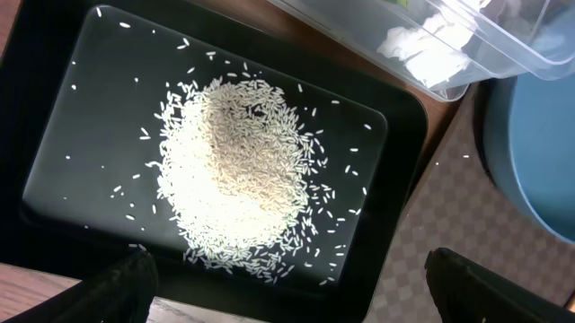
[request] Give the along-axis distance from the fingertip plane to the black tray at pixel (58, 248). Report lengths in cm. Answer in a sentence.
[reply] The approach depth from the fingertips to the black tray at pixel (58, 248) is about 8.3 centimetres.
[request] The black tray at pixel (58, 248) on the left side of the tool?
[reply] Yep
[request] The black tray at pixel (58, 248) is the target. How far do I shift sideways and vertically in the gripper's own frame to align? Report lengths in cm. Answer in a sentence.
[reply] To center the black tray at pixel (58, 248) on the tool axis, the gripper moves 16.0 centimetres left and 7.0 centimetres down.
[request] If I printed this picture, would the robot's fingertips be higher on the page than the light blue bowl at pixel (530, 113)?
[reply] Nope.
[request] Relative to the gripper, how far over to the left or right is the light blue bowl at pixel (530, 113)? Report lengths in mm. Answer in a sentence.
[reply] Lining my fingers up with the light blue bowl at pixel (530, 113) takes a sideways move of 230 millimetres right.
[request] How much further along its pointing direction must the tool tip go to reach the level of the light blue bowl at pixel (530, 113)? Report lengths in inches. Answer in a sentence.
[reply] In the gripper's forward direction, the gap from the tips to the light blue bowl at pixel (530, 113) measures 7.8 inches.
